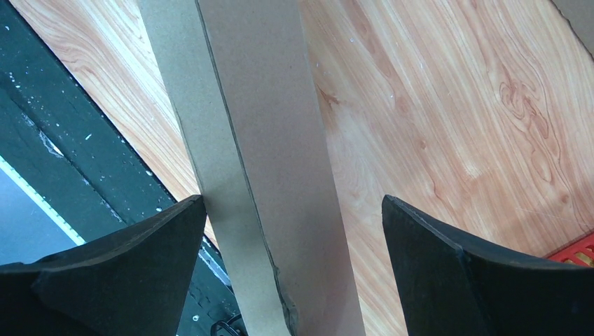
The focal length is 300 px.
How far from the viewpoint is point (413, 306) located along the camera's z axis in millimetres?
110

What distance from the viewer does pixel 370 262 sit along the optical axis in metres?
0.36

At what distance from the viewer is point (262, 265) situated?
13.5cm

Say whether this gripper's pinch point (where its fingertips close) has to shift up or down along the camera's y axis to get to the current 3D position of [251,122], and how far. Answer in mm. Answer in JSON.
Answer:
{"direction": "up", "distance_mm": 36}

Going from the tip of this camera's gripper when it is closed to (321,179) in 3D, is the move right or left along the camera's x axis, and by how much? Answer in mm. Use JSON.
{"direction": "right", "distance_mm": 20}

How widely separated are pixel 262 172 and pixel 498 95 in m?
0.30

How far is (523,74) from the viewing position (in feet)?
0.99

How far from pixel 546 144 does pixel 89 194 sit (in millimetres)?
503

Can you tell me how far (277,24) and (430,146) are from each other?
24.7 centimetres

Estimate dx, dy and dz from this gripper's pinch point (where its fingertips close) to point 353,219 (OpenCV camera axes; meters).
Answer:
(0.074, 0.043, 0.197)

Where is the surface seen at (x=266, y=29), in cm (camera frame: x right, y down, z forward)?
(-1.2, -5.9, 13.0)

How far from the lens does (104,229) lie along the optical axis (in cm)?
34.1

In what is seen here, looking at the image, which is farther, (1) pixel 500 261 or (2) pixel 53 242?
(2) pixel 53 242

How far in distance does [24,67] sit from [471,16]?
441 millimetres

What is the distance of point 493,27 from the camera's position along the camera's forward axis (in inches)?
11.38

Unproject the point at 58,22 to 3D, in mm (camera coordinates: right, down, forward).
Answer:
(-226, -138, 286)

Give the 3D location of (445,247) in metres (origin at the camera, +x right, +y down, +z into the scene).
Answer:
(0.043, 0.023, 0.085)

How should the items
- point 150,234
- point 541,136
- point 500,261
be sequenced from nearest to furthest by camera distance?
point 500,261 < point 150,234 < point 541,136

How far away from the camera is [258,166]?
4.98 inches

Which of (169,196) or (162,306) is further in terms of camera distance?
(169,196)

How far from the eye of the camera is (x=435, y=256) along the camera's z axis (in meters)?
0.09

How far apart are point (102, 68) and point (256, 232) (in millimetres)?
273

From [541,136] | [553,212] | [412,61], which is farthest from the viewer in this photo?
[553,212]

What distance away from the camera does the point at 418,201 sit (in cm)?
34.1

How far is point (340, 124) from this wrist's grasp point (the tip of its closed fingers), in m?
0.18

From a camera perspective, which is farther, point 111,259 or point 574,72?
point 574,72
